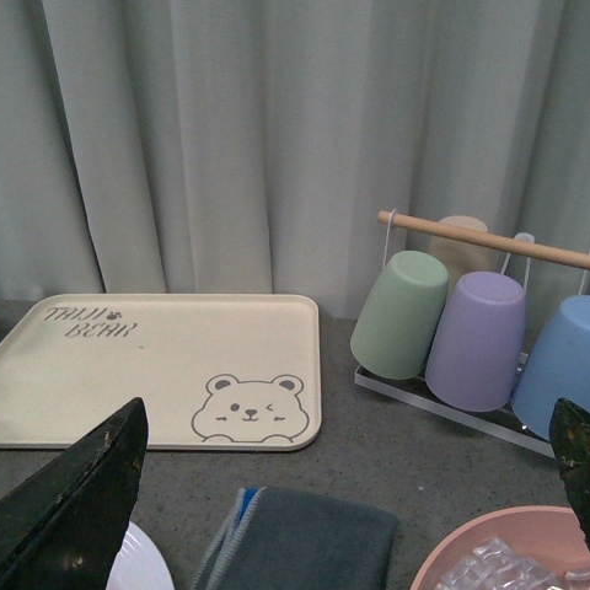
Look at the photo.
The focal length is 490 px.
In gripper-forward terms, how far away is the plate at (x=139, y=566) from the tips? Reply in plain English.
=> The axial distance from the jaws to the plate at (x=139, y=566) is 12.5 centimetres.
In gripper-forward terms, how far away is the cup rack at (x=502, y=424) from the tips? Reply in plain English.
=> The axial distance from the jaws to the cup rack at (x=502, y=424) is 27.2 centimetres.
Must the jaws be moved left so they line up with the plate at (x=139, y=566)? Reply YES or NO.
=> YES
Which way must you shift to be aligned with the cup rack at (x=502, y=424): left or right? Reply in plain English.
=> In this image, the cup rack at (x=502, y=424) sits on the gripper's right.
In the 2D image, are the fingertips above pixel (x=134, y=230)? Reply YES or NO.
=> NO.
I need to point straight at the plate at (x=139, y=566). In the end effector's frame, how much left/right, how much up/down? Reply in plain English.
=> The alignment correction needed for the plate at (x=139, y=566) in the gripper frame is 12.0 centimetres left and 26.1 centimetres down.
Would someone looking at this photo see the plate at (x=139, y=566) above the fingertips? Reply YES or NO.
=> NO.
